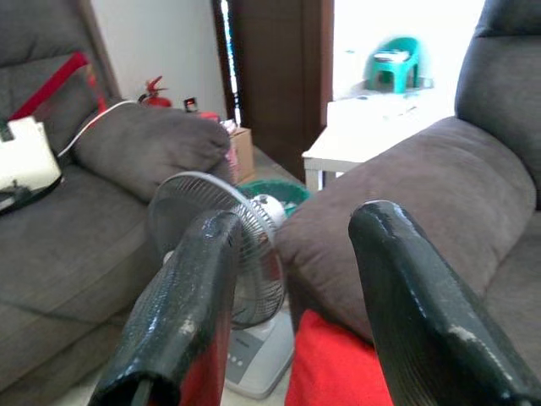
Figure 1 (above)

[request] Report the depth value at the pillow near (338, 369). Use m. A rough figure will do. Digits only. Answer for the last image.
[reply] 0.43
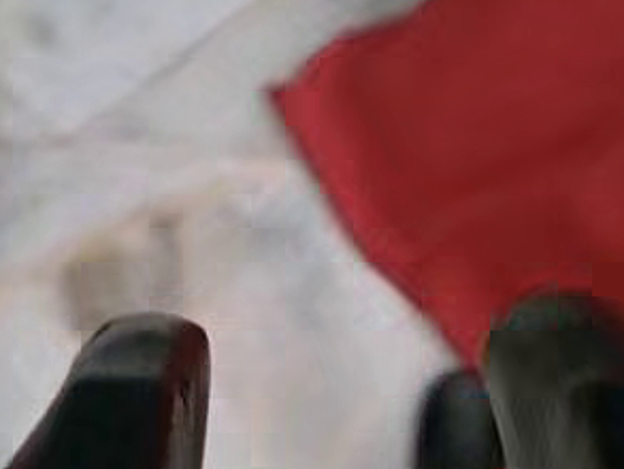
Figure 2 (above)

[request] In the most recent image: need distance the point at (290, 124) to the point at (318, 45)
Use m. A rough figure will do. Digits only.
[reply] 0.07
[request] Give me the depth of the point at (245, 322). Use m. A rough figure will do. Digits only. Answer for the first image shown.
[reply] 0.70
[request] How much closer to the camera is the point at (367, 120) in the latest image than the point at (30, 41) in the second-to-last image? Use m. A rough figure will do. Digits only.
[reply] 0.42
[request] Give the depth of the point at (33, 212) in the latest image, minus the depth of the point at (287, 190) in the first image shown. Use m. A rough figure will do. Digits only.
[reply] -0.53
